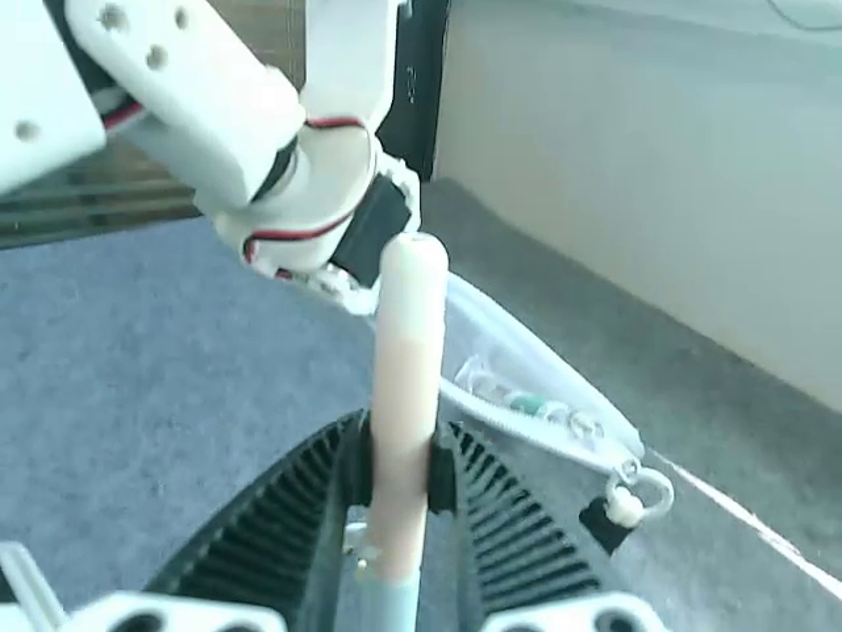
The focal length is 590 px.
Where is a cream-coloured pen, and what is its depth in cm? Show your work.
Location: (405, 357)
Endpoints: (370, 430), (433, 435)
Span in the image = sqrt((433 - 370)^2 + (435 - 430)^2) = 63 px
Actual span ≈ 1.2 cm
Distance = focal length * actual span / span in the image = 590 * 1.2 / 63 = 11.2 cm
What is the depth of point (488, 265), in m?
0.60
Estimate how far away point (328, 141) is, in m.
0.18
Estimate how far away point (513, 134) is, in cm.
65.0
